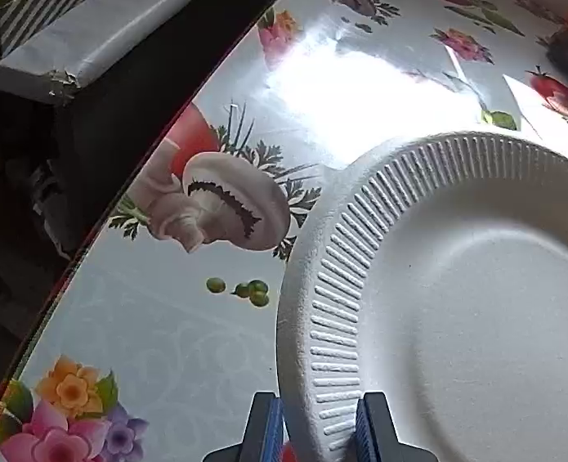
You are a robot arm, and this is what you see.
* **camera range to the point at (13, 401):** 5.9in
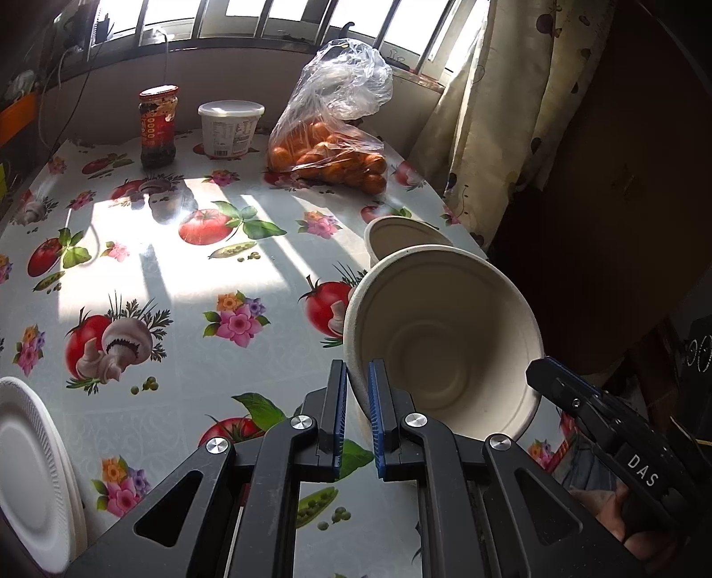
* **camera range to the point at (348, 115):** 13.7in
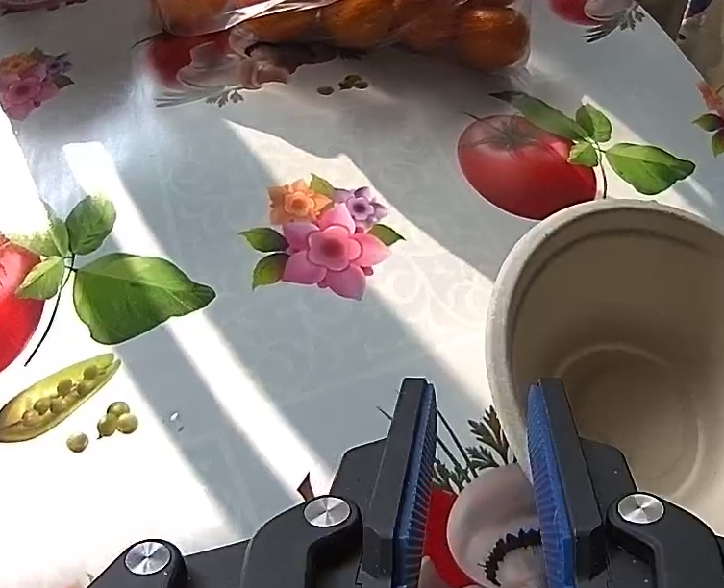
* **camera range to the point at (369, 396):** 7.6in
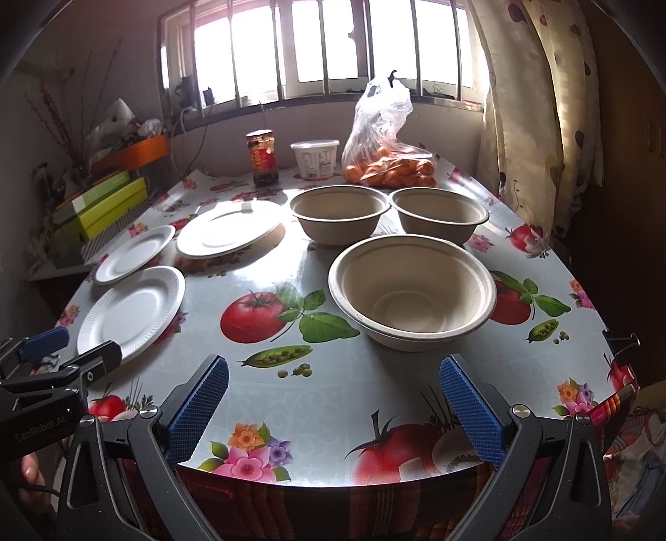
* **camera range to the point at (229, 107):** 25.1in
